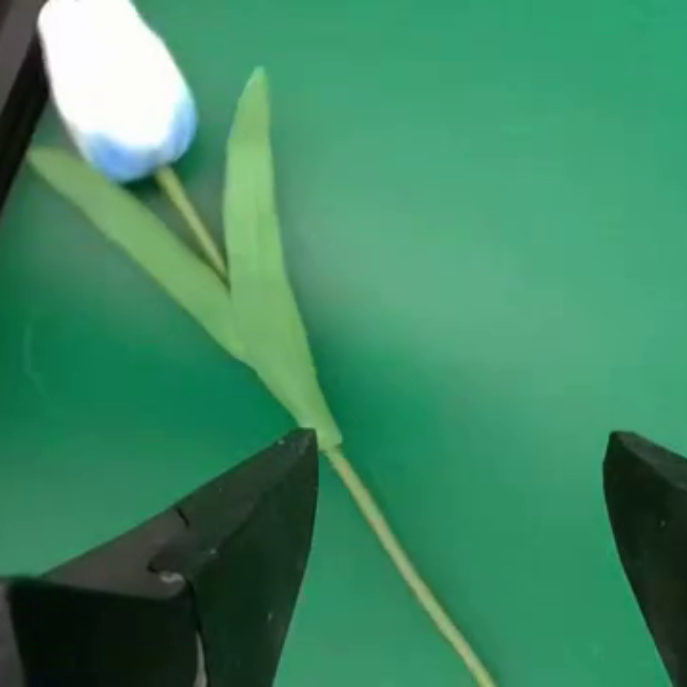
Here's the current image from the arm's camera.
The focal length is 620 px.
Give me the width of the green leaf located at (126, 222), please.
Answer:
15 mm
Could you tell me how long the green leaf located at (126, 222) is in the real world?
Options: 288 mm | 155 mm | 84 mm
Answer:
84 mm
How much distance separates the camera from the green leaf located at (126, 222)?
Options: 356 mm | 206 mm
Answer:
206 mm
